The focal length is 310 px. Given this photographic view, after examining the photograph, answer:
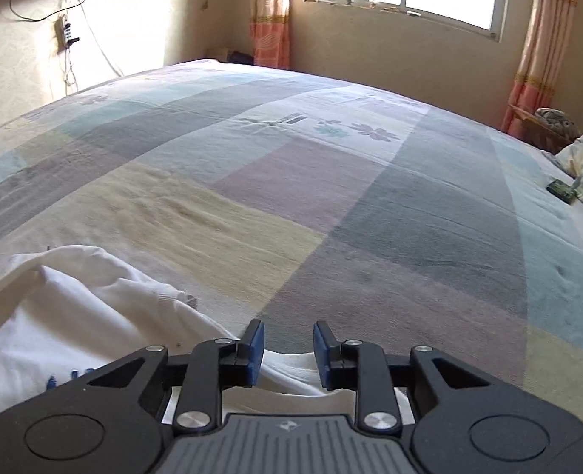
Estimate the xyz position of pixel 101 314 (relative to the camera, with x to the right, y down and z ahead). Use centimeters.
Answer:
(-15.1, 6.0, 21.5)

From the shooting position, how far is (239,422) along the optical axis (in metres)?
0.054

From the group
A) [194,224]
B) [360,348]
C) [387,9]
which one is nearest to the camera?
[360,348]

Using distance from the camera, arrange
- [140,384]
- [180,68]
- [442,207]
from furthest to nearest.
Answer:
[180,68] → [442,207] → [140,384]

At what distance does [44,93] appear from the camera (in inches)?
48.24

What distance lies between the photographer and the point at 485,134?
89.0cm

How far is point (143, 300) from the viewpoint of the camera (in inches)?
8.46

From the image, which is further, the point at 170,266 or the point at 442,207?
the point at 442,207

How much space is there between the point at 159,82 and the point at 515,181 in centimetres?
114.8

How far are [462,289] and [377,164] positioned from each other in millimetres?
280

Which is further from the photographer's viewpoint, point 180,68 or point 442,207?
point 180,68

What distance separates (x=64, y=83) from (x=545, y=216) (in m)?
2.146

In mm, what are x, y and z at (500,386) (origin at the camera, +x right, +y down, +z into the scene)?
(50, 35, 57)

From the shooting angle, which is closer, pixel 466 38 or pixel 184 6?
pixel 466 38

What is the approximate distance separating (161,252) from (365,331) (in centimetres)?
21.3

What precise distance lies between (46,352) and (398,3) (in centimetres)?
248.9

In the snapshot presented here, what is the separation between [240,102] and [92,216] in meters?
0.529

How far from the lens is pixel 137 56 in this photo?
1.701 metres

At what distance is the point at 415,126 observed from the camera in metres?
0.768

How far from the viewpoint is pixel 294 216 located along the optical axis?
0.368 meters

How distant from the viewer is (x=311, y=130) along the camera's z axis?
605mm

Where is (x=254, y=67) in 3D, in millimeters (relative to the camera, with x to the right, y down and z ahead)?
(-175, -810, 1358)

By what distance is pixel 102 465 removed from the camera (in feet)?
0.116
